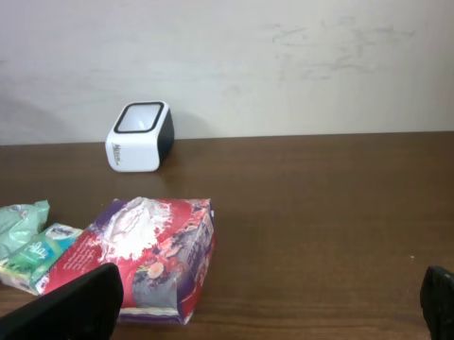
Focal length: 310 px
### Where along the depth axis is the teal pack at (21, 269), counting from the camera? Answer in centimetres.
30

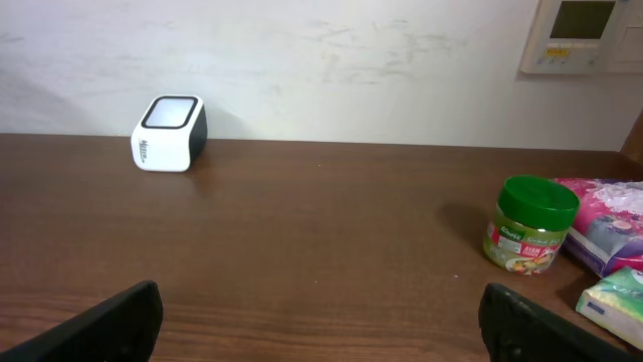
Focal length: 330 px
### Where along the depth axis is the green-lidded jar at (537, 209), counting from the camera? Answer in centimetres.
29

